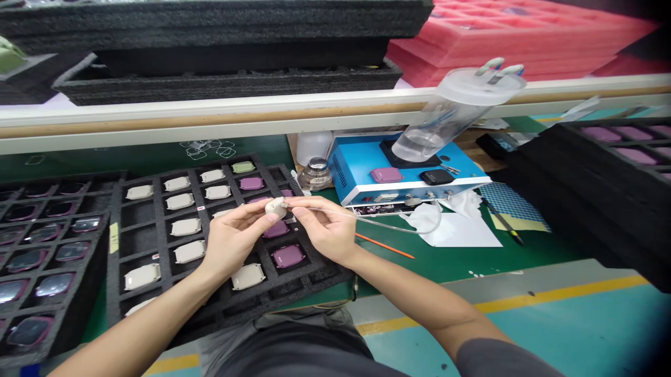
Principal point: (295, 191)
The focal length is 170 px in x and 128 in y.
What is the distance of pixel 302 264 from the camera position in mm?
291

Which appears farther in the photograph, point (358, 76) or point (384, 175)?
point (384, 175)

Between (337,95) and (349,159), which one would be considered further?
(349,159)

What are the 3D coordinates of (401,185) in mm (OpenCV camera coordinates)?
(183, -13, 291)

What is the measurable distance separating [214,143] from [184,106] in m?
0.362

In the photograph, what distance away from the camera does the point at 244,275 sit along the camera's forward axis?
0.868 ft

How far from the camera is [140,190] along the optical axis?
356 mm

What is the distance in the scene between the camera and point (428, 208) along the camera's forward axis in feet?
1.249

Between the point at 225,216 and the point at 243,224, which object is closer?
the point at 225,216

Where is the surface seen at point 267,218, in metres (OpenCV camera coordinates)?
(-0.037, 0.050, 0.231)

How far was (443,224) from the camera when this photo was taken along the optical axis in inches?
15.09

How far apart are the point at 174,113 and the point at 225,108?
0.064m

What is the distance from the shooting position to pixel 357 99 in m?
0.240

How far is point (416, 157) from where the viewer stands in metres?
0.303

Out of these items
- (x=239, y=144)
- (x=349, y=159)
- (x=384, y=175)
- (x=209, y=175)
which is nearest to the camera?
(x=384, y=175)

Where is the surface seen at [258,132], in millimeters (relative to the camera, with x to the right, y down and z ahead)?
(-57, -124, 269)

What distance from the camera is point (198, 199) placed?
0.342 meters

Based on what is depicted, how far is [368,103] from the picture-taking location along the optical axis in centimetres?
24.5

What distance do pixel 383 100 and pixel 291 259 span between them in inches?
13.85

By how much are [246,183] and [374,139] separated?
308mm

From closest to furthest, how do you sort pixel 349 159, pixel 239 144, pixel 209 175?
pixel 349 159 < pixel 209 175 < pixel 239 144

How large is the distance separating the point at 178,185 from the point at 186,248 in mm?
178

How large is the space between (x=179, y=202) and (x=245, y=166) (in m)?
0.170
